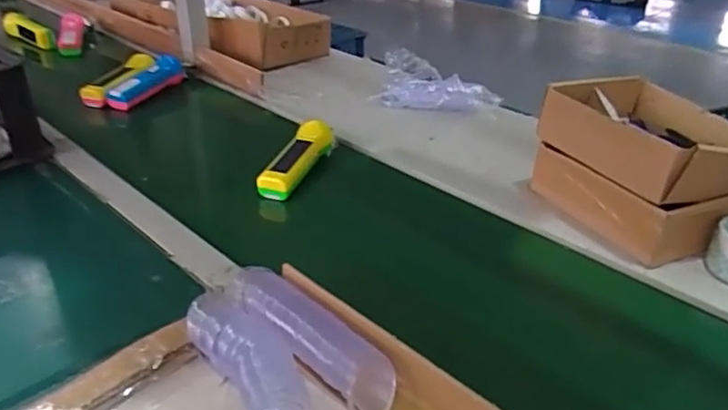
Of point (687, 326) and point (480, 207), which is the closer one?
point (687, 326)

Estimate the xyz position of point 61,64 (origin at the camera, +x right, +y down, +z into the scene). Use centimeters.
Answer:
(-67.4, -31.3, 134.7)

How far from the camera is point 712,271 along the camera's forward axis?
65.1cm

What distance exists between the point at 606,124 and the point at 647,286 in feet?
0.628

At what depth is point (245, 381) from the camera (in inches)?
18.50

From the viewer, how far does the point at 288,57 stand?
128.1 cm

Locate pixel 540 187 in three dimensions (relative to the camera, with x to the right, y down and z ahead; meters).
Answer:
(0.239, -0.024, 0.798)

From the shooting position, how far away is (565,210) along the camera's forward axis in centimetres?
76.7

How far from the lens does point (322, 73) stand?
4.031ft

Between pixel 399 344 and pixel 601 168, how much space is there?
1.271 feet

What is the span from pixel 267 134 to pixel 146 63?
11.03 inches

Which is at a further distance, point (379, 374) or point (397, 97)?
point (397, 97)

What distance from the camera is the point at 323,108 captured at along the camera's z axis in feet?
3.576

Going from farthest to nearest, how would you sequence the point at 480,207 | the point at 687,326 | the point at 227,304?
the point at 480,207 > the point at 687,326 > the point at 227,304

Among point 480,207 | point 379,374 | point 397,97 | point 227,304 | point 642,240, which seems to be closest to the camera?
point 379,374

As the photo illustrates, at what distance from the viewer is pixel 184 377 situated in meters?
0.505

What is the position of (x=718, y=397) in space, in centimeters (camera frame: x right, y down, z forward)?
(31.2, 17.0, 51.6)

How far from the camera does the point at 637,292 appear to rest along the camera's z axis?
0.642 meters

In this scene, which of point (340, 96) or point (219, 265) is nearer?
point (219, 265)

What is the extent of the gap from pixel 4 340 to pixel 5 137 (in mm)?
395

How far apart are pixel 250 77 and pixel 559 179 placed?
0.595 meters

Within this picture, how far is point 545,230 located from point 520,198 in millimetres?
82

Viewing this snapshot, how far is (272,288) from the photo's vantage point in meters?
0.547
